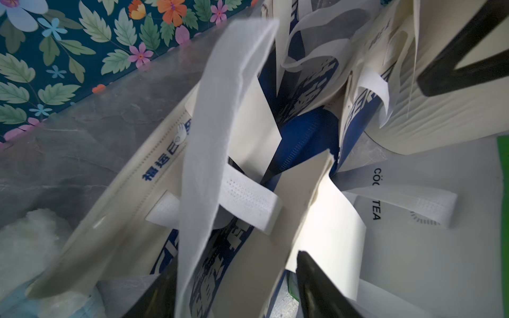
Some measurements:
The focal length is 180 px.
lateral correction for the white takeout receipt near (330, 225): right
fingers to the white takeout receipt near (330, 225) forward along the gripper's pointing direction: 0.04 meters
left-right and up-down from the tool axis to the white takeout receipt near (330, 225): 0.07 meters right; 0.02 meters down
